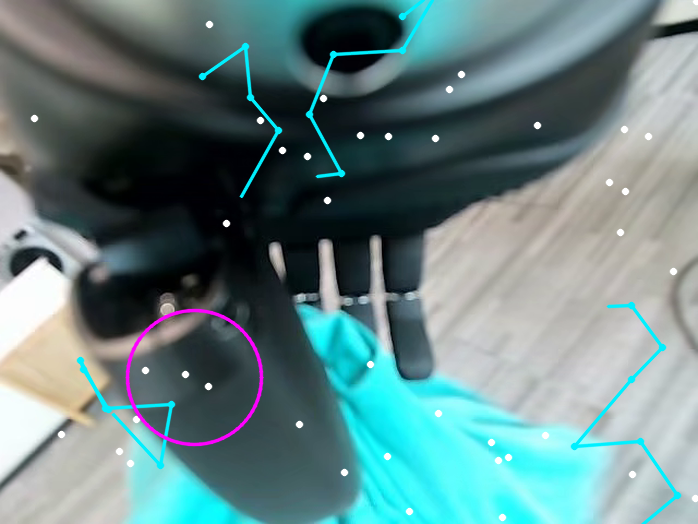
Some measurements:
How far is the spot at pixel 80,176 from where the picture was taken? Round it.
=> approximately 5 cm
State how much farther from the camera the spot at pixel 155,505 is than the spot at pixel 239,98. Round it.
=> approximately 6 cm
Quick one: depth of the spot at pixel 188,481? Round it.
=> approximately 10 cm
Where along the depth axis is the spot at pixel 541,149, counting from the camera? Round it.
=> approximately 5 cm
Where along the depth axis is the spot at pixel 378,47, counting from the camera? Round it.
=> approximately 4 cm
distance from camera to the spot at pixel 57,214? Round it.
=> approximately 5 cm
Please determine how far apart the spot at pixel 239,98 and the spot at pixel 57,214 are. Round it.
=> approximately 4 cm
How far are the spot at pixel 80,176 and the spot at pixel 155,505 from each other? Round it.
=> approximately 10 cm
